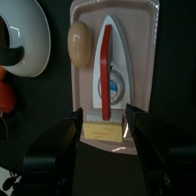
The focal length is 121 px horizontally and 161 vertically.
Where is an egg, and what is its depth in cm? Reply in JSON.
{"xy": [80, 42], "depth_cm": 19.5}
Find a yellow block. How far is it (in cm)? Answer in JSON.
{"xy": [104, 131], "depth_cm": 22.2}
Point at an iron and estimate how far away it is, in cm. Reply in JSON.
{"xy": [107, 73], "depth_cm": 15.2}
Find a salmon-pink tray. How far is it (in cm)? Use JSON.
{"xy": [145, 46], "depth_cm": 20.1}
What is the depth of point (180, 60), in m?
0.192
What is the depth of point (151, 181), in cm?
9.9
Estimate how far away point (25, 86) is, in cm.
29.9
